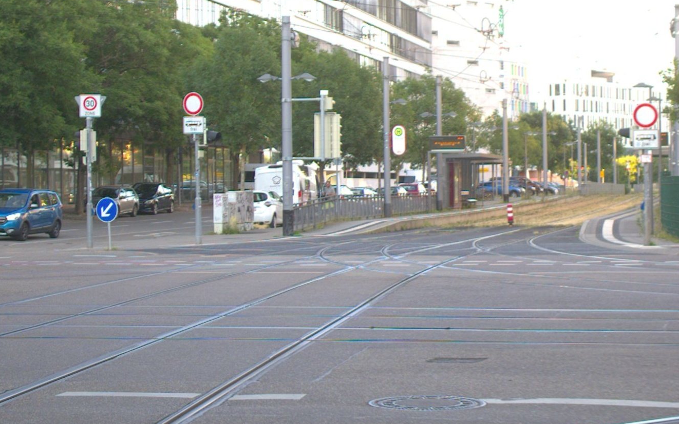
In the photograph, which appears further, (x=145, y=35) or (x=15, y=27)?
(x=145, y=35)

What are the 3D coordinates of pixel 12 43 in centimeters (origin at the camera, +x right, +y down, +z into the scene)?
(-1137, -581, 6078)

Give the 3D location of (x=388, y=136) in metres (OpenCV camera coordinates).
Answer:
(2.14, -3.25, 76.60)

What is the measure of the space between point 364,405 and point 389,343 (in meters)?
5.20

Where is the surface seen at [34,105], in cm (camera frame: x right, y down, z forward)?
(-1090, -377, 6258)

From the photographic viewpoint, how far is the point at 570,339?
1826 centimetres

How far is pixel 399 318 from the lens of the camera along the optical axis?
70.6 ft

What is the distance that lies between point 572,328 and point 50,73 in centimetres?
4934

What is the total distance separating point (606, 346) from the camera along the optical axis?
17.6 metres

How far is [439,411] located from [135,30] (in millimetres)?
63246

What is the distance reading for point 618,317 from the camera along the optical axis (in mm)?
21446

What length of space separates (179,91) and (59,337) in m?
59.3

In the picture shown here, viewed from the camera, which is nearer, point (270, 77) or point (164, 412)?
point (164, 412)

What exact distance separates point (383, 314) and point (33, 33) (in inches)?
1661

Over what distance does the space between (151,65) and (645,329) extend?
196ft

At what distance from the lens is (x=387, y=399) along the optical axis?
12974 mm

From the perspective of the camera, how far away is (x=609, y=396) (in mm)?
13095

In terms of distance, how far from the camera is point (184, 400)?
12957mm

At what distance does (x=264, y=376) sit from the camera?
1475 centimetres

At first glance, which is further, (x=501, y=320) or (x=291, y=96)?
(x=291, y=96)

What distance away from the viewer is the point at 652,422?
11670mm

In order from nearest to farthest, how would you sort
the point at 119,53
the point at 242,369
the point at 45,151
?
the point at 242,369, the point at 45,151, the point at 119,53

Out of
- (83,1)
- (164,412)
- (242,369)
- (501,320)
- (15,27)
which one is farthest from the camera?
(83,1)
